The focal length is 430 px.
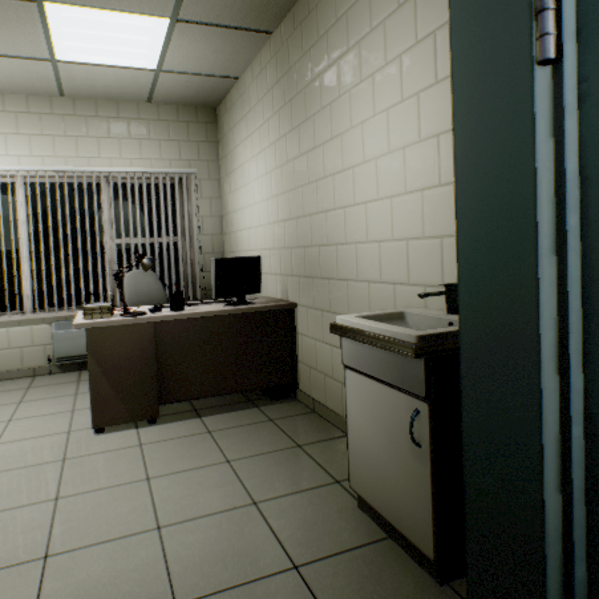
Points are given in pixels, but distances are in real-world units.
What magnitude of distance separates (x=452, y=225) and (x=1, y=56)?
427 cm

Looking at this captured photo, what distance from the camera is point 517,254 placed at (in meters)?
0.91

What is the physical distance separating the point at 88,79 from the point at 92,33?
3.22 ft

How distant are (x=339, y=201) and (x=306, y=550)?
2068 mm

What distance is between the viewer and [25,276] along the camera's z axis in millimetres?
4541

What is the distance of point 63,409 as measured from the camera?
3688 millimetres

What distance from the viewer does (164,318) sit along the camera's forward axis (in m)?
3.24

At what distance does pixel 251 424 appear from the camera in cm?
334

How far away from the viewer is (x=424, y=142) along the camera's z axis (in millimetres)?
2204

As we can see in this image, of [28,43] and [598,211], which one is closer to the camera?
[598,211]

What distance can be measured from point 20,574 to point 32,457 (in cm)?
121

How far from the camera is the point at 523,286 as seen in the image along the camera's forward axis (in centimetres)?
90

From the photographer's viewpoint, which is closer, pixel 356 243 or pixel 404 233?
pixel 404 233

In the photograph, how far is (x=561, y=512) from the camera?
0.95 metres

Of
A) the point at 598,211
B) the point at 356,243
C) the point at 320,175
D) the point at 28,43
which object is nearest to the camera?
the point at 598,211

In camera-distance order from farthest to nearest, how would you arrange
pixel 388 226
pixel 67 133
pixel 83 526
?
1. pixel 67 133
2. pixel 388 226
3. pixel 83 526

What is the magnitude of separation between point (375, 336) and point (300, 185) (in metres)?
2.00

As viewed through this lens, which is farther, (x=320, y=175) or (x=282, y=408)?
(x=282, y=408)

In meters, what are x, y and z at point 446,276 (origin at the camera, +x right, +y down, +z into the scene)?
(0.71, -0.12, 2.17)

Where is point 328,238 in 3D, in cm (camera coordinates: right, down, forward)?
(20, -46, 315)

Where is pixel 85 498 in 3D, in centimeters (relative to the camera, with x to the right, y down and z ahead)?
(-120, 111, 233)

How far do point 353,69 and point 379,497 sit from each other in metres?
2.44

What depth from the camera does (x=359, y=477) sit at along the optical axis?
2183 mm
